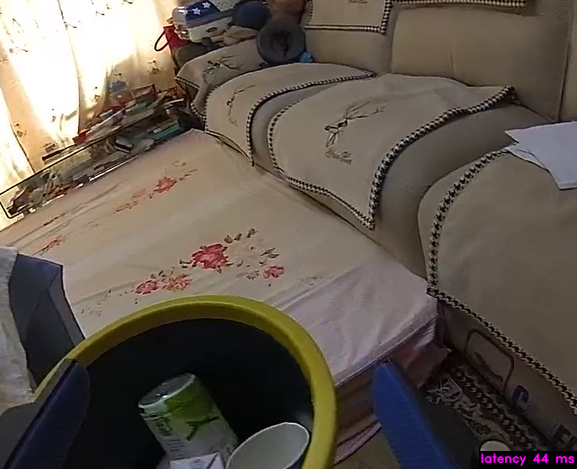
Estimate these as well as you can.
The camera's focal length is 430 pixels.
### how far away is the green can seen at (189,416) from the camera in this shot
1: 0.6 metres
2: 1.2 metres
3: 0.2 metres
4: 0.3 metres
4: 0.3 metres

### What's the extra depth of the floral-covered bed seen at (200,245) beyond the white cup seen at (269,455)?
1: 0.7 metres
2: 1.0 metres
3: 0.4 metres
2: 1.0 metres

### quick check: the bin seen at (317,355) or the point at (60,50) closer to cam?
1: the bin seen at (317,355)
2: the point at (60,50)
1: the bin seen at (317,355)

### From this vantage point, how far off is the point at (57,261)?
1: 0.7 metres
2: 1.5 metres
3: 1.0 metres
2: 1.5 metres

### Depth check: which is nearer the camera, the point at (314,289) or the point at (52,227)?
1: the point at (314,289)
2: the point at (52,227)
1: the point at (314,289)

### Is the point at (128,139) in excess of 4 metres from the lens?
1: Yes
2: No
2: No

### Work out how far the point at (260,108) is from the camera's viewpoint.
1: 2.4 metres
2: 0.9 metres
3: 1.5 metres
3: 1.5 metres

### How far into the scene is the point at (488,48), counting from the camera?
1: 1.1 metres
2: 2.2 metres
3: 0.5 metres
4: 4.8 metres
1: 1.1 metres

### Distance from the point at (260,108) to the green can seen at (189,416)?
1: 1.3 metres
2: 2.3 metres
1: 1.3 metres

